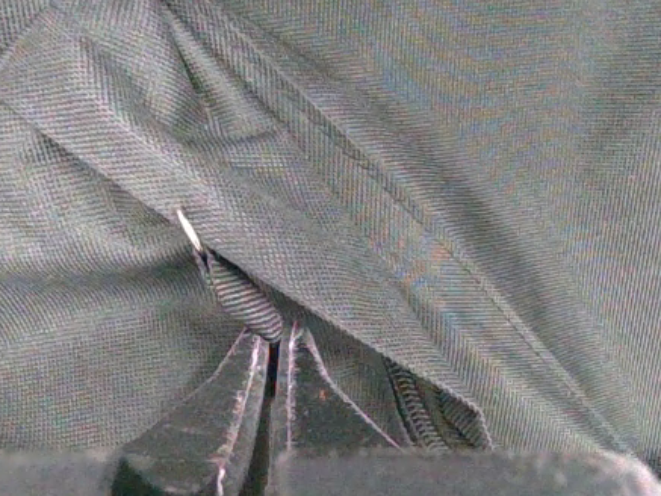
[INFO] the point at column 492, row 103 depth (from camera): 0.174 metres
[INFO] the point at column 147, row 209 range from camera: 0.154 metres
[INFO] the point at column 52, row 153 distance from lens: 0.148 metres
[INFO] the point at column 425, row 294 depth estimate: 0.169 metres
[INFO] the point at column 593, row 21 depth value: 0.175 metres
